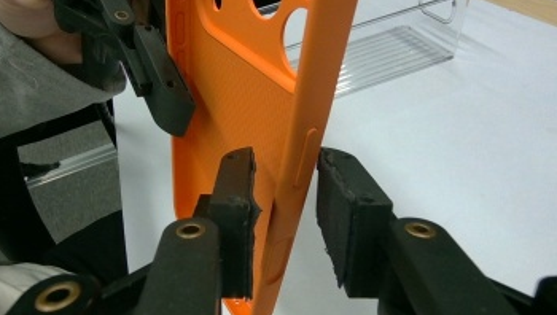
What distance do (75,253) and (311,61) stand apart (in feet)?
1.354

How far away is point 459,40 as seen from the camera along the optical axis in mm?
409

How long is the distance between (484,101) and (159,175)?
1.017 feet

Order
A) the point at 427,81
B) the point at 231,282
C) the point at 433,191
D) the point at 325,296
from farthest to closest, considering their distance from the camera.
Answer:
the point at 427,81 → the point at 433,191 → the point at 325,296 → the point at 231,282

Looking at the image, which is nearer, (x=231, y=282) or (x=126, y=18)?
(x=231, y=282)

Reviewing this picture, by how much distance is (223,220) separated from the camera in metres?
0.069

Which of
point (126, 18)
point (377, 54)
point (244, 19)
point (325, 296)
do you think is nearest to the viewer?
point (244, 19)

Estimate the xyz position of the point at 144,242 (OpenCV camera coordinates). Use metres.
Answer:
(-0.106, 0.067, 0.266)

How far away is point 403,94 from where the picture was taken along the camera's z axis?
0.353m

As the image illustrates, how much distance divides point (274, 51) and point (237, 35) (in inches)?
0.79

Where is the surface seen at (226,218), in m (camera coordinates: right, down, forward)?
(-0.010, 0.012, 0.069)

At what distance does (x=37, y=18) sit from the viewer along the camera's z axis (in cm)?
18.6

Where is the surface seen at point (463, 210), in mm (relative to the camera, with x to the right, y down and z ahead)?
(131, 38, 252)

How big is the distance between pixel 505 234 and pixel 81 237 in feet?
1.385

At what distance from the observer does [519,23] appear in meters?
0.417

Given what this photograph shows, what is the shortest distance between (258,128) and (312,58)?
0.130ft

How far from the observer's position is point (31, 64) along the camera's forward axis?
0.731 feet

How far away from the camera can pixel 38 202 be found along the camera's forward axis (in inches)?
47.79

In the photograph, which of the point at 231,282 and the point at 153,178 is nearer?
the point at 231,282

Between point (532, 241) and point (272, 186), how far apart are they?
0.206 metres

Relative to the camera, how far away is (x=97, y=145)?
4.604 ft

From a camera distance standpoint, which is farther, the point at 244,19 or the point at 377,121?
the point at 377,121

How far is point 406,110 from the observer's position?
1.102ft
